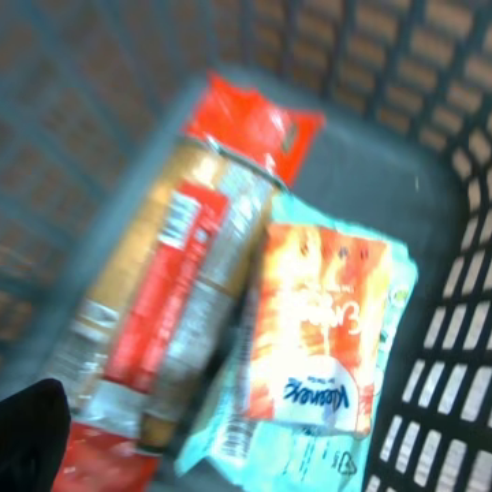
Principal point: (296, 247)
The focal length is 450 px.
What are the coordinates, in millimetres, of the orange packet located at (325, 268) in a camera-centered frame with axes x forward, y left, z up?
(175, -12, -8)
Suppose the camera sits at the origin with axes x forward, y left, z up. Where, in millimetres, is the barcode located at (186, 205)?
(273, 67, 26)
